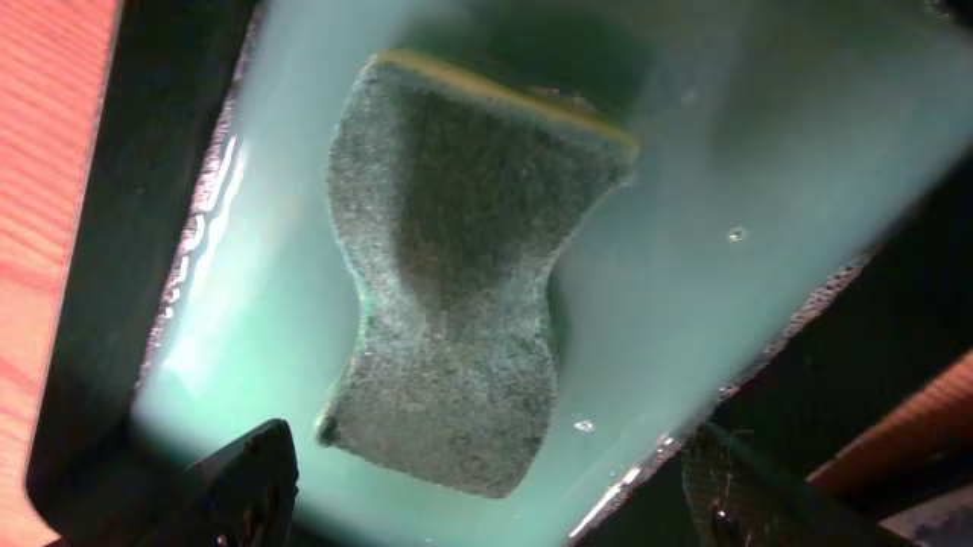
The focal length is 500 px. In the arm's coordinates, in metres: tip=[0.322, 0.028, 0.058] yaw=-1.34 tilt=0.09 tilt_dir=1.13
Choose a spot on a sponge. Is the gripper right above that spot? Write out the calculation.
Sponge: at (456, 287)
Where the gripper would land: (499, 317)
Offset right in the picture ≈ -0.012 m
Offset up in the picture ≈ 0.011 m
Picture right, in the arm's axes = (cos(yaw), sin(yaw)) = (cos(-1.34), sin(-1.34)) = (0.229, -0.973)
Picture up, in the arm's axes = (-sin(yaw), cos(yaw)) = (0.973, 0.229)
Move = offset right × picture right + offset up × picture up = -0.012 × (0.229, -0.973) + 0.011 × (0.973, 0.229) = (0.008, 0.014) m
New position = tip + move = (0.322, 0.028) + (0.008, 0.014) = (0.330, 0.042) m
Length of the move = √(0.008² + 0.014²) = 0.016 m
Lined up (within 0.02 m)? 0.016 < 0.02, so yes
